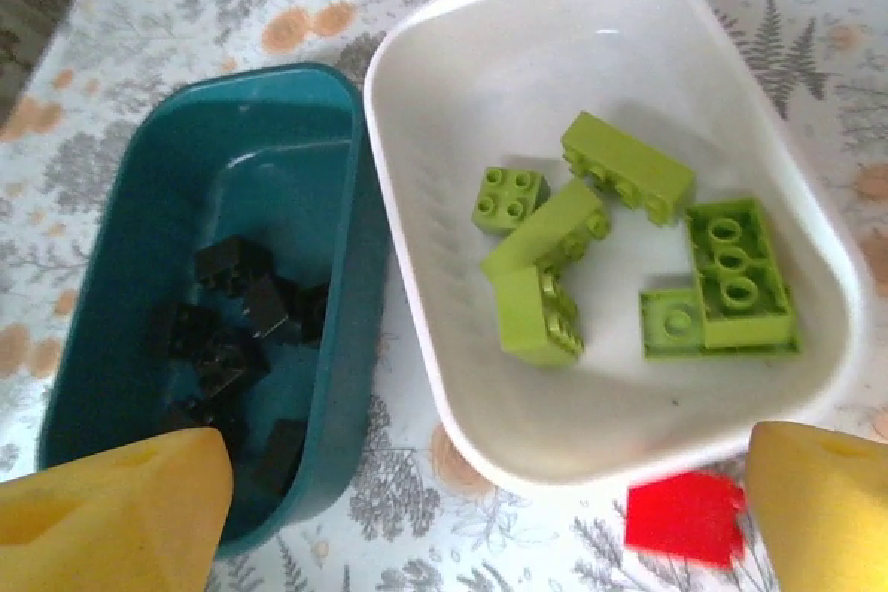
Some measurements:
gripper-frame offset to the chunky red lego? 0.075 meters right, 0.118 meters down, 0.083 meters forward
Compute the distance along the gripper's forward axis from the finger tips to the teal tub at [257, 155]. ~0.304 meters
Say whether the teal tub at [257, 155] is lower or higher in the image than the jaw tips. higher
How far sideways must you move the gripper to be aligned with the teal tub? 0.148 meters left
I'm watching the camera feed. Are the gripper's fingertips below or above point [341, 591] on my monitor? above
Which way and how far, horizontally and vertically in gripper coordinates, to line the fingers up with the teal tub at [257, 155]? 0.148 meters left, 0.045 meters down
